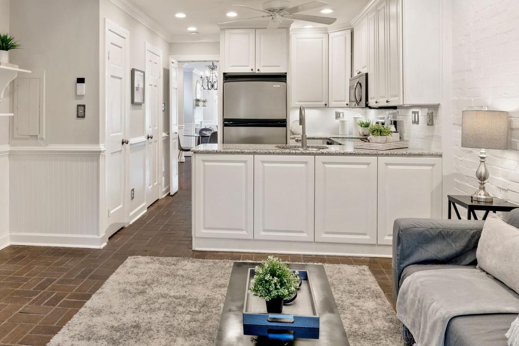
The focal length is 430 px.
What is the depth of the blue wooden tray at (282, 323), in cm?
164.6
